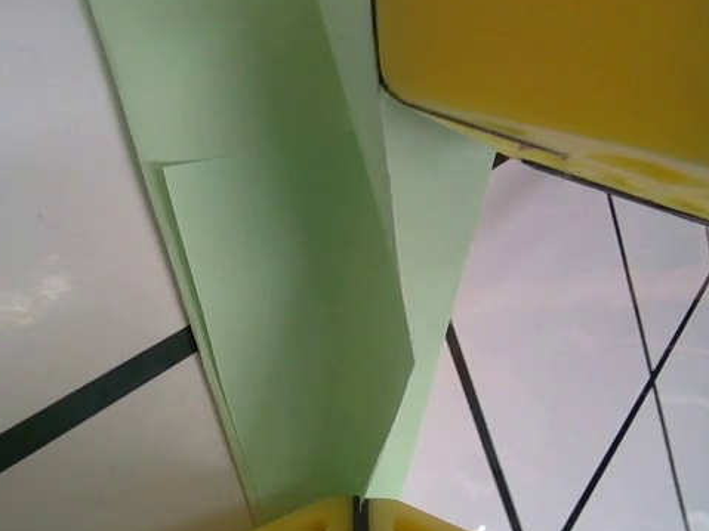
the pale green folded paper sheet at x=311, y=327 forward offset from the gripper tips along the gripper's axis ... 0.017 meters
lateral gap from the fingertips to the pale green folded paper sheet at x=311, y=327 ... 0.008 meters left
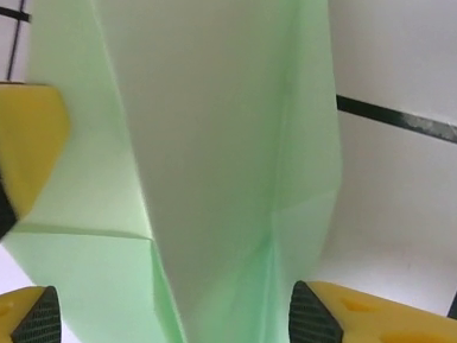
the folded paper plane at x=213, y=119 forward offset from the gripper tips along the gripper's axis ... 0.057 meters
lateral gap from the fingertips to the folded paper plane at x=213, y=119 ... 0.012 meters right
